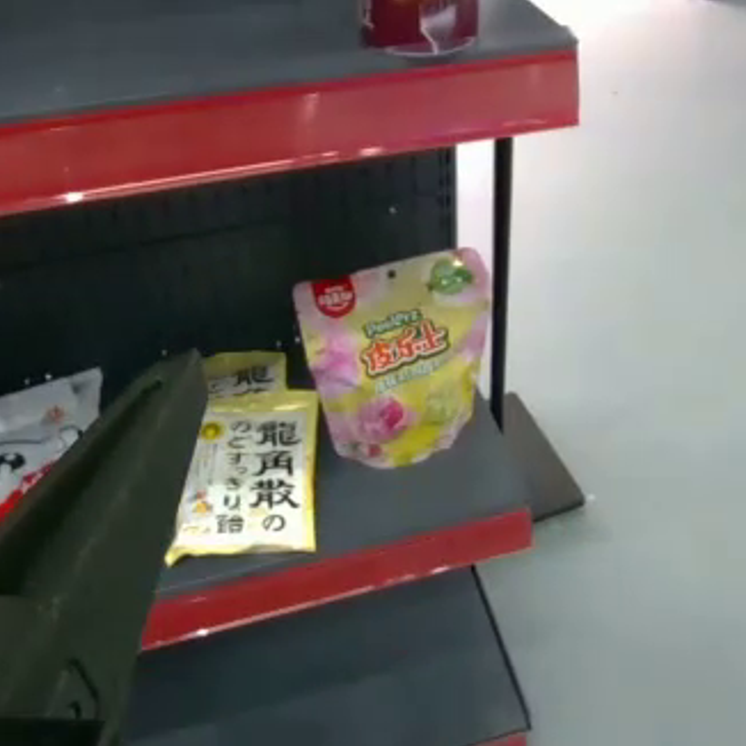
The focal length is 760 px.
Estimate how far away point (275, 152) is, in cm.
38.8
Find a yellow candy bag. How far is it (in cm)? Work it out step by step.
Location: (397, 319)
Opposite edges: (317, 382), (484, 344)
Size in pixels = √((484 − 317)² + (382 − 344)²) = 171 px
True size ≈ 15.9 cm
Distance = focal length × true size ÷ size in pixels = 760 × 15.9 ÷ 171 = 70.7 cm
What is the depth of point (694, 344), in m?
1.781
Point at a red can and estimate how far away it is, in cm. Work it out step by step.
Location: (422, 24)
Opposite edges: (362, 22), (477, 22)
Size in pixels = 477 − 362 = 115 px
True size ≈ 6.0 cm
Distance = focal length × true size ÷ size in pixels = 760 × 6.0 ÷ 115 = 39.7 cm
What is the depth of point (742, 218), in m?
2.119
